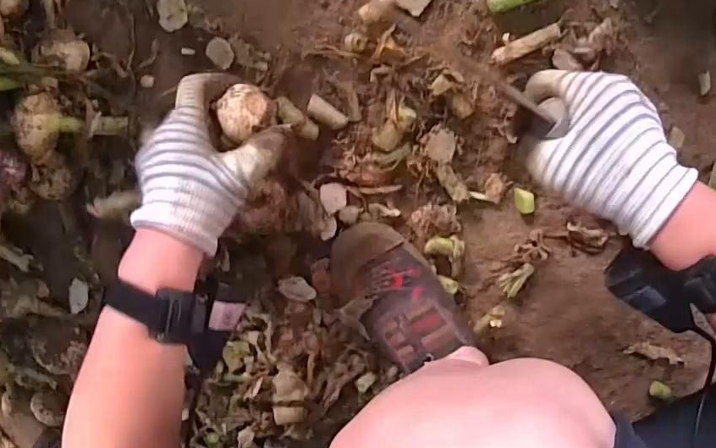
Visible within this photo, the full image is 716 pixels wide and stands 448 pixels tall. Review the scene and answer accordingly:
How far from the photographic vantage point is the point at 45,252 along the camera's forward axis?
55.0 centimetres

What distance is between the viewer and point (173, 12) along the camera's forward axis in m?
0.403

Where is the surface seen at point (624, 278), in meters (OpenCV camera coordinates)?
(0.163, 0.037, 0.291)

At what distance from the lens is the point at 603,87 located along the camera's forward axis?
259mm

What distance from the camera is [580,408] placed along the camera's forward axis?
19.4cm

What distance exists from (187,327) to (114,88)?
0.247 metres

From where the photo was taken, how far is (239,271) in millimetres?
500

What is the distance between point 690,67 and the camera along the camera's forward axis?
0.381m

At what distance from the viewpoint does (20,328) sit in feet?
1.944

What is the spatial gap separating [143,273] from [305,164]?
192 millimetres

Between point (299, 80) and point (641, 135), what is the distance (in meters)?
0.273

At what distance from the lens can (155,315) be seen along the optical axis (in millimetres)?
306

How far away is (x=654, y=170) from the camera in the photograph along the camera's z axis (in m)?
0.253

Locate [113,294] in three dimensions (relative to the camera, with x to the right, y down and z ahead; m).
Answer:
(-0.163, 0.050, 0.320)

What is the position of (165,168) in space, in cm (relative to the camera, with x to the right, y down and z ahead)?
(-12.8, -3.4, 33.0)
